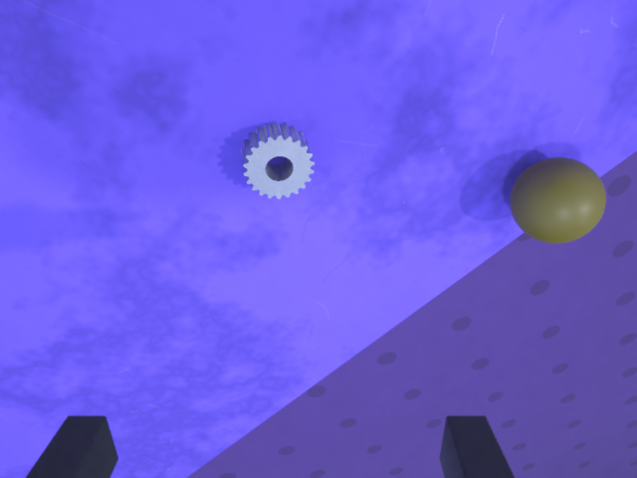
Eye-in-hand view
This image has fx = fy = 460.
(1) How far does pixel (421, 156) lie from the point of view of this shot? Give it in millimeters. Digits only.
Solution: 211
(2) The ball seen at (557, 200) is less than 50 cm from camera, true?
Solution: Yes.
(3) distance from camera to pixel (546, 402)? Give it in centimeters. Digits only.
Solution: 38.3
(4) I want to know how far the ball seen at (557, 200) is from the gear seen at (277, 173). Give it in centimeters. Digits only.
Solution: 12.0
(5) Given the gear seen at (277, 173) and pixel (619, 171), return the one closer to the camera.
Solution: gear seen at (277, 173)
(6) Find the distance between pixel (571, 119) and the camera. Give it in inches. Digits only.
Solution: 8.4
